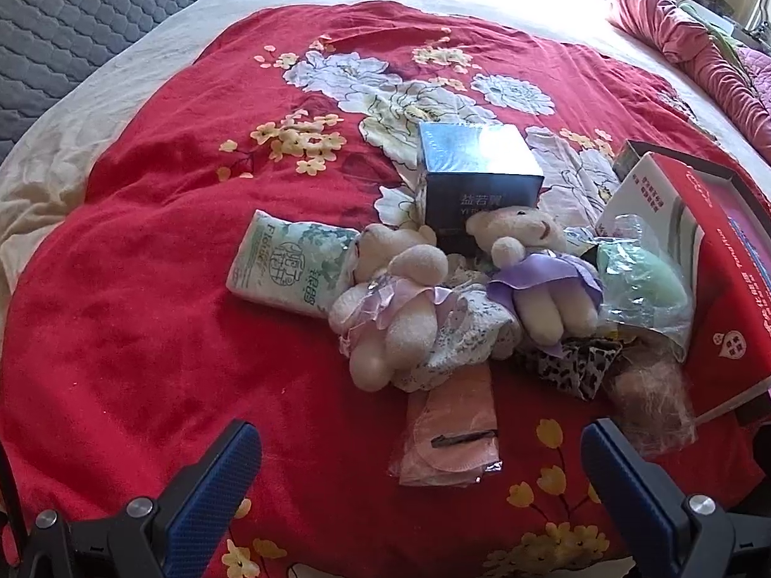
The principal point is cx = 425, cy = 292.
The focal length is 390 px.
Input: Along the camera axes (x right, y down, z forward), how far is the small white-and-green tissue packet from the camera in each direction? Give signed values in centimetres.
Output: (-8.1, -2.7, 21.3)
